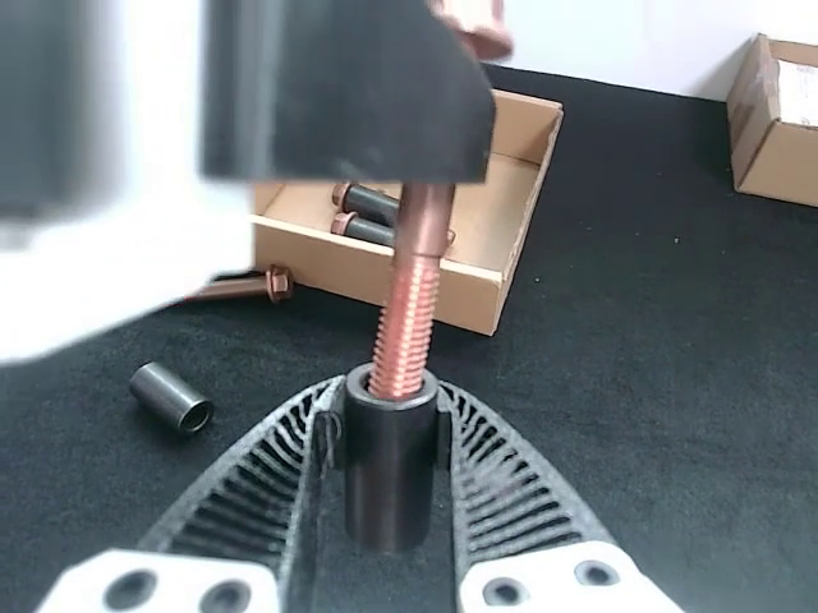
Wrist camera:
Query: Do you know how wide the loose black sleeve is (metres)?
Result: approximately 0.02 m
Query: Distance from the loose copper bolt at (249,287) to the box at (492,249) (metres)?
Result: approximately 0.14 m
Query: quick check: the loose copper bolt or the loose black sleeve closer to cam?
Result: the loose black sleeve
